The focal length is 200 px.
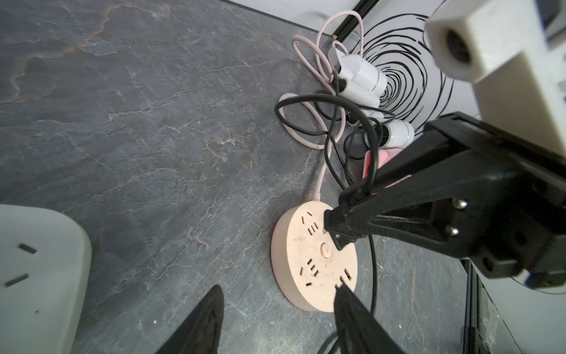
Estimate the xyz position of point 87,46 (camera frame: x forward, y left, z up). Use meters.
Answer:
(0.178, 0.174, 0.112)

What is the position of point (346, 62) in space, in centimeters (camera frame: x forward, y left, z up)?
(42.5, -14.2, 23.4)

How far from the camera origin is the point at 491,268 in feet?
0.385

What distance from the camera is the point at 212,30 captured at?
28.0cm

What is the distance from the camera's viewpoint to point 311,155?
313 millimetres

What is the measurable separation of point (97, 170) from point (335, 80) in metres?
0.397

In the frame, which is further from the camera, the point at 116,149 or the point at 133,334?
the point at 116,149

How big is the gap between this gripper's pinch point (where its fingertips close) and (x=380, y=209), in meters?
0.080

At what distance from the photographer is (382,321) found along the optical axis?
0.899ft

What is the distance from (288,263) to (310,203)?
69 millimetres

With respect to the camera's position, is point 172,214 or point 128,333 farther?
point 172,214

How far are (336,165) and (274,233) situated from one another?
0.594 feet

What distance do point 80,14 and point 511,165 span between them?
13.46 inches

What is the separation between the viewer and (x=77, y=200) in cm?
13.9

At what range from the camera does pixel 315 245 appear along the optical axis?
0.213m

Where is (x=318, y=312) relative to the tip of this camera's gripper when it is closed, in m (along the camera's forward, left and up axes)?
(0.124, -0.042, -0.088)

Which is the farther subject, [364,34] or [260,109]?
[364,34]

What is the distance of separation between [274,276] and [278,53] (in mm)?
348

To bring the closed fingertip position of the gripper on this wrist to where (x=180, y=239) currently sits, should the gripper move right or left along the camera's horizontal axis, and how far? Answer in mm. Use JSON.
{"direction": "left", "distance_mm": 85}

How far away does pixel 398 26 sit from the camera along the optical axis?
0.532 m

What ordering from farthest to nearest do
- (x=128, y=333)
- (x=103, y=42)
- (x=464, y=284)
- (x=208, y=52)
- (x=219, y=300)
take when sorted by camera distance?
(x=464, y=284) → (x=208, y=52) → (x=103, y=42) → (x=128, y=333) → (x=219, y=300)

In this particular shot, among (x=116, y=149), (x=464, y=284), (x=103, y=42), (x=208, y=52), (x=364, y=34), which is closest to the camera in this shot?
(x=116, y=149)

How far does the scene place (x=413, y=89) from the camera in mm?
547

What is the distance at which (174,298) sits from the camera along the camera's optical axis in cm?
15.1

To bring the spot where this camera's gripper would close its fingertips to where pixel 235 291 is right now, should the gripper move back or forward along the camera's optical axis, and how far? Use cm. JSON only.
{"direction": "forward", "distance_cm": 8.2}

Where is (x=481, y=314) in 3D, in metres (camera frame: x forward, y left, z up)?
(0.473, -0.480, -0.304)

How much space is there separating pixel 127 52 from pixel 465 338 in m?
0.693
